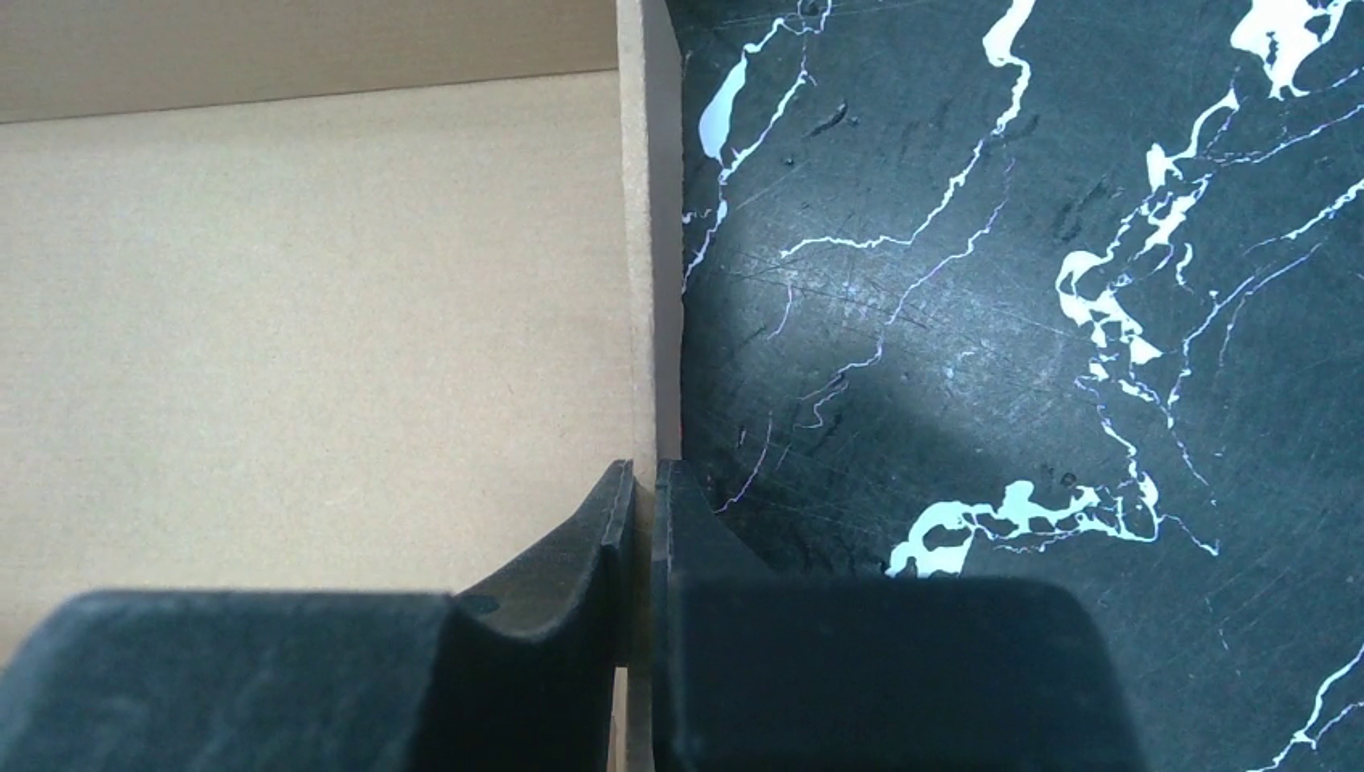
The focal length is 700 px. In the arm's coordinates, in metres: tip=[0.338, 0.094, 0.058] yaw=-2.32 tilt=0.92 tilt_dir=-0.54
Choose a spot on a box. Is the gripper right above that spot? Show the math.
Box: pixel (343, 192)
Spot straight below the gripper: (688, 461)
Gap right in the image: about -0.101 m
Gap up in the image: about 0.077 m
Image right, in the arm's axes = (cos(yaw), sin(yaw)) = (cos(-2.32), sin(-2.32)) = (-0.681, -0.732)
Image up, in the arm's axes = (-sin(yaw), cos(yaw)) = (0.732, -0.681)
Move = gap right * image right + gap up * image up = -0.101 * (-0.681, -0.732) + 0.077 * (0.732, -0.681) = (0.125, 0.021) m
Goal = tip + move = (0.338, 0.094) + (0.125, 0.021) = (0.463, 0.115) m
Distance to move = sqrt(0.125^2 + 0.021^2) = 0.127 m
Lined up (within 0.02 m)? 0.127 >= 0.02, so no
